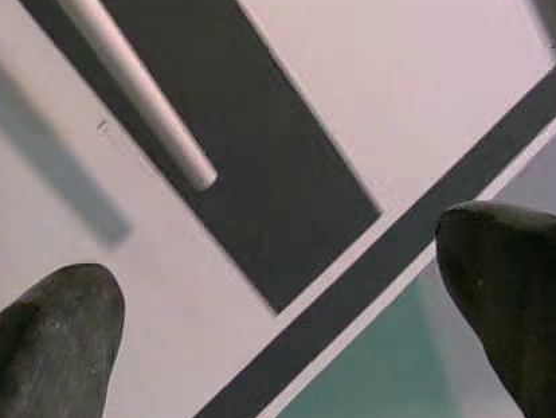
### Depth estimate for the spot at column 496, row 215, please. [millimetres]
92 mm

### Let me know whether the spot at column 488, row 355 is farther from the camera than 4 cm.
yes

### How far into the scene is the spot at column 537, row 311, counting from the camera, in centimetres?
8.1 cm

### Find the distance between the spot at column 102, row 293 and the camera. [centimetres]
9.0 cm

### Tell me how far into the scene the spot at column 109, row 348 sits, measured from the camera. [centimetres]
9.1 cm

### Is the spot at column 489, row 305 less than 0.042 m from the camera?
no

